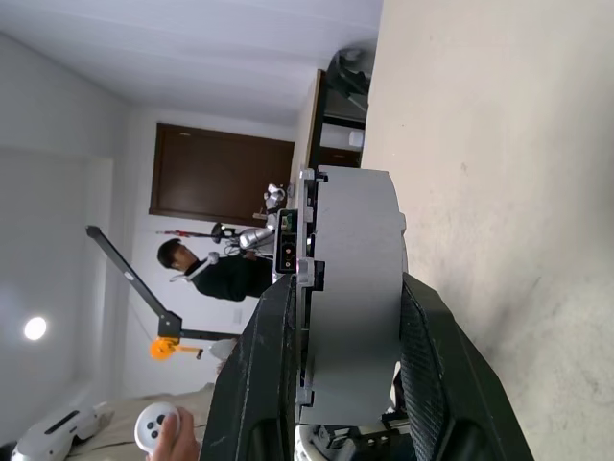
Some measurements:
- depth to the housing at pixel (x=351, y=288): 89 mm
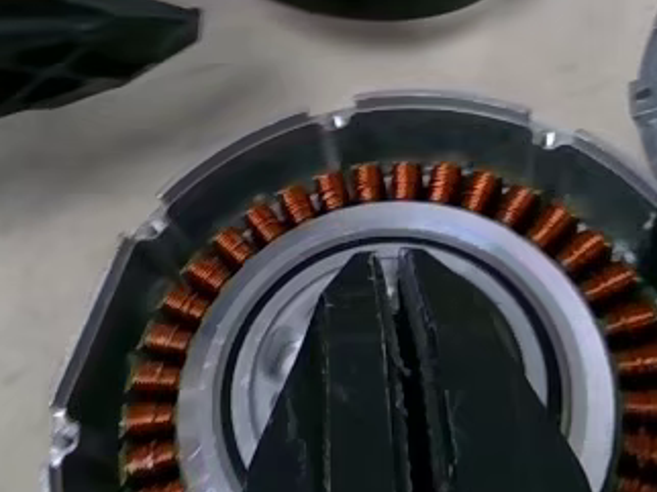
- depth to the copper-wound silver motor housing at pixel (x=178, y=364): 115 mm
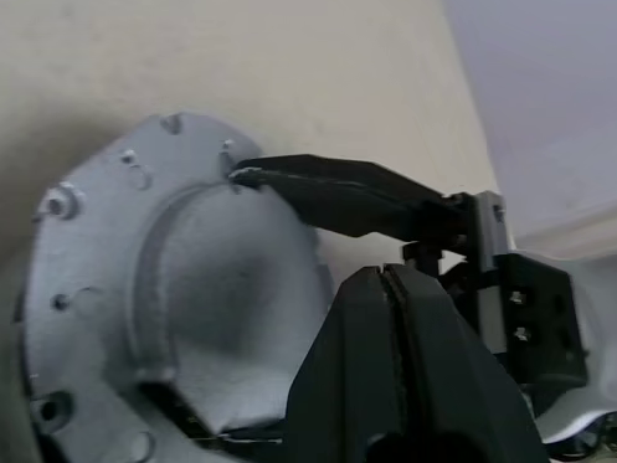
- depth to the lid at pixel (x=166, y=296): 96 mm
